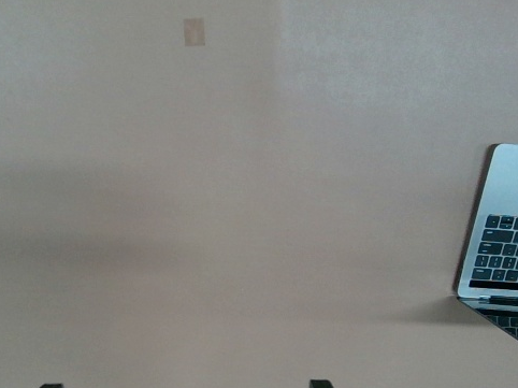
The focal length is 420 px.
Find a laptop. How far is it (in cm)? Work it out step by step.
Pixel: (506, 276)
Edges: (506, 144), (506, 331)
Size in the image = 331 - 144 = 187 px
Actual size ≈ 22.9 cm
Distance from the camera = focal length · actual size / size in the image = 420 · 22.9 / 187 = 51.4 cm
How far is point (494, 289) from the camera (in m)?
0.572
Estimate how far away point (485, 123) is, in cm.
51.0
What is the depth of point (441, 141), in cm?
51.7
